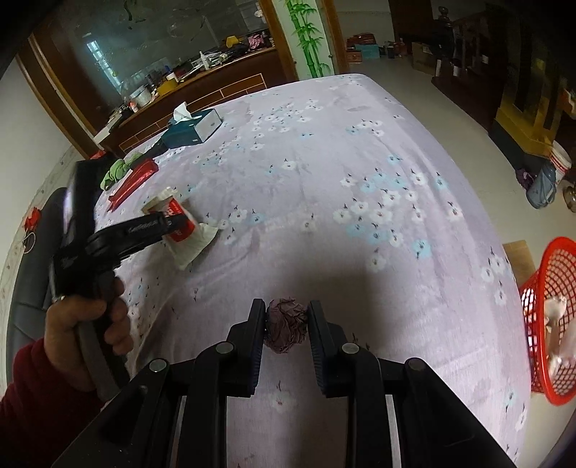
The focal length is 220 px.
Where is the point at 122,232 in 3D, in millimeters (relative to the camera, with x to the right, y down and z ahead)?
(-133, -13, 147)

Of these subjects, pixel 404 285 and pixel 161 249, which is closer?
pixel 404 285

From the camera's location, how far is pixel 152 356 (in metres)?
0.215

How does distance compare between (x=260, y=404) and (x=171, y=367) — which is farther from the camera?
(x=260, y=404)

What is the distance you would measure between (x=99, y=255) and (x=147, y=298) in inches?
6.10

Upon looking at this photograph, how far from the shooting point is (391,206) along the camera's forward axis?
0.226 metres

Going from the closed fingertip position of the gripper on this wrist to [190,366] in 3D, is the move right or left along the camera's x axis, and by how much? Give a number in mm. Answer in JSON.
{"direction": "left", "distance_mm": 37}

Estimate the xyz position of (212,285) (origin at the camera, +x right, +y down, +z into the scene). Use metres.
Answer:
(-0.082, 0.042, 0.242)

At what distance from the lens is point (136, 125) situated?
0.877 metres

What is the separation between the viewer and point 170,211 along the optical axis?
0.841 ft

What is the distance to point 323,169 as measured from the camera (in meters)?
0.287

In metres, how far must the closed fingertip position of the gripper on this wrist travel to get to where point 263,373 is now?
0.094

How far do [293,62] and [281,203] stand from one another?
3.104 feet

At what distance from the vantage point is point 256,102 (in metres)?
0.490

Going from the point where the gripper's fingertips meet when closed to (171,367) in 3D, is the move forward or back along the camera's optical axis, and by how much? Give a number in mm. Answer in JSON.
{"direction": "back", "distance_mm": 62}

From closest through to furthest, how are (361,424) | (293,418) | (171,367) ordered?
(361,424)
(171,367)
(293,418)

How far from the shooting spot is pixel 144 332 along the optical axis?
237 mm

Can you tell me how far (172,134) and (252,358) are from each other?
21.84 inches

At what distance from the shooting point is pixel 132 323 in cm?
25.0

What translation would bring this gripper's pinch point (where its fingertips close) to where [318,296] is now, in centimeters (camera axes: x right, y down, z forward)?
(3.1, 0.8, 7.3)

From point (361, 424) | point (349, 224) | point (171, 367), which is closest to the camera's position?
point (361, 424)

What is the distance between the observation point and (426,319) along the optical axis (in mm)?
158

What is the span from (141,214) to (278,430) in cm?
42.4

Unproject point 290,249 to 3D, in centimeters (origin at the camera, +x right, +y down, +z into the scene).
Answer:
(0.7, 0.1, 23.7)

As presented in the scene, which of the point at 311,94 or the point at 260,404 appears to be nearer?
the point at 260,404

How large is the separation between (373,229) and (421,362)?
17.4cm

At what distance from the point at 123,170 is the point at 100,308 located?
59.2 cm
